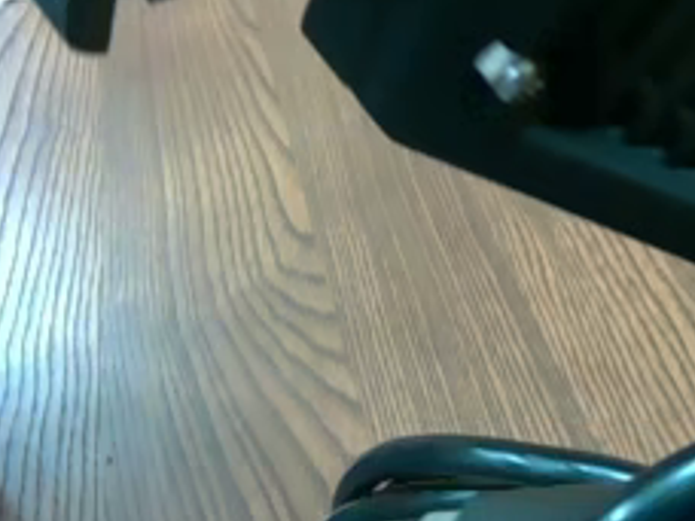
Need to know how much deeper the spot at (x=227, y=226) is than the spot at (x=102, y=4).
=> about 19.5 in
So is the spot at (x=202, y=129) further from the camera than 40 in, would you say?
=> no
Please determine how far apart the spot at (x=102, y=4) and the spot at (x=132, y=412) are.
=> about 16.4 in
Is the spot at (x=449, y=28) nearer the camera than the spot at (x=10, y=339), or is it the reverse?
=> the spot at (x=449, y=28)
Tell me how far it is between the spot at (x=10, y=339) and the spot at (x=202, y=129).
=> about 7.7 in
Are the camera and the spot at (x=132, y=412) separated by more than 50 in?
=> no
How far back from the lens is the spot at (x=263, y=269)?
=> about 22.0 in
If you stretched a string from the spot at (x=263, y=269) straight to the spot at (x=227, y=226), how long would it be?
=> about 2.0 in
